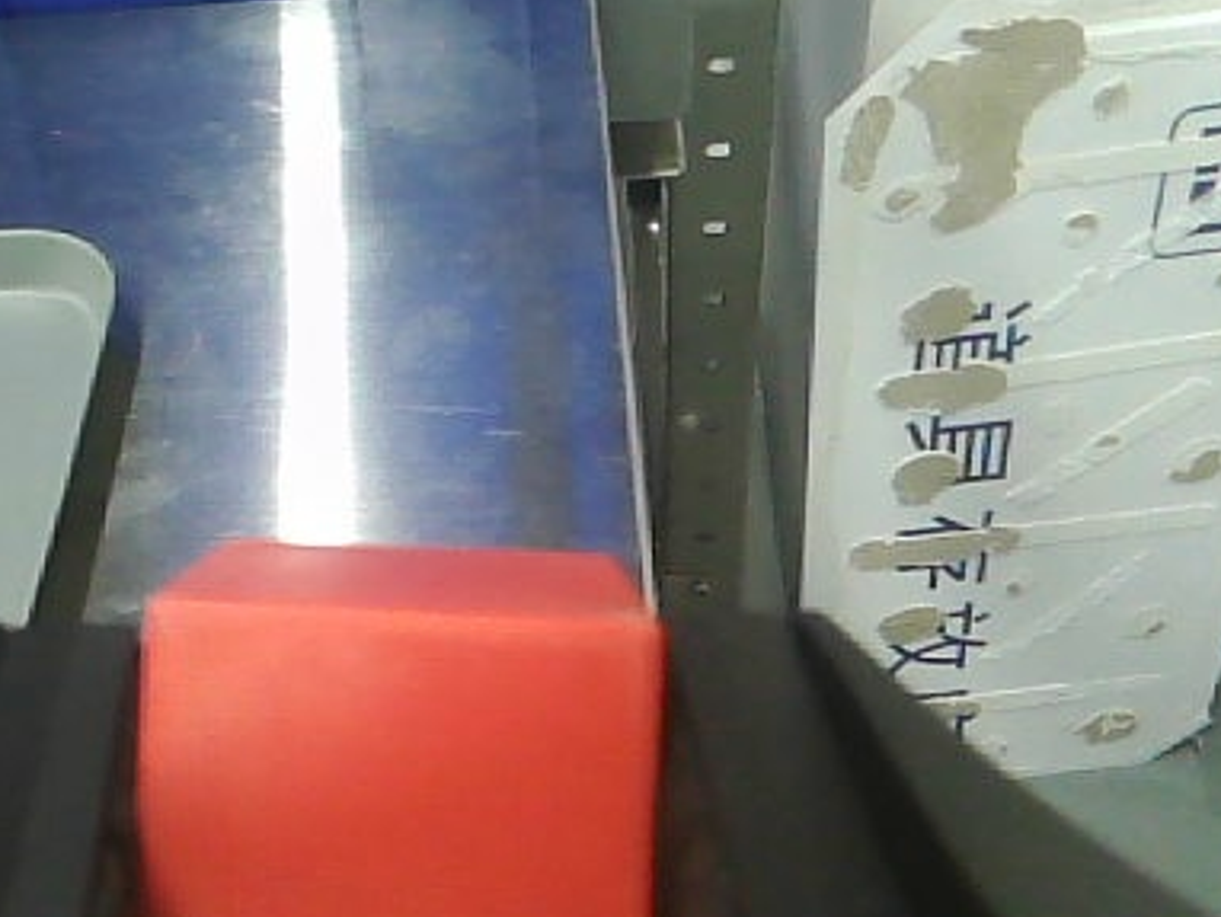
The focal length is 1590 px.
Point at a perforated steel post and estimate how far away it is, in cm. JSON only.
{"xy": [743, 68], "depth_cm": 77.6}
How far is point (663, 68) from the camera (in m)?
0.62
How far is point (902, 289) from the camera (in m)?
0.91
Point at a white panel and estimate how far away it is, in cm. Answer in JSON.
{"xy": [1094, 356], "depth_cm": 95.1}
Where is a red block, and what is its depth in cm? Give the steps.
Pixel: (397, 816)
Endpoints: (134, 828), (652, 834)
Size in pixels = √((652 − 134)² + (834 − 828)²) = 518 px
Physical size ≈ 3.2 cm
Distance = focal length × physical size ÷ size in pixels = 1590 × 3.2 ÷ 518 = 9.8 cm
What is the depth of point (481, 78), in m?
0.53
